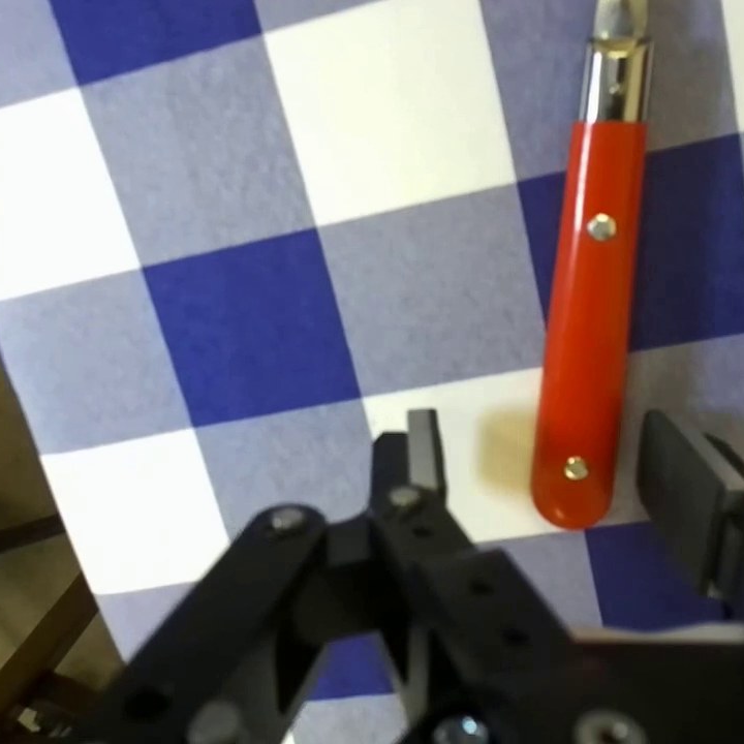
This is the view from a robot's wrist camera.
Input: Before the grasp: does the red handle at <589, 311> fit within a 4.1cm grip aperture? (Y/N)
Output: Y
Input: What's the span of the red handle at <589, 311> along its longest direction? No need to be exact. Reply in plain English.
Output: That's around 9cm.
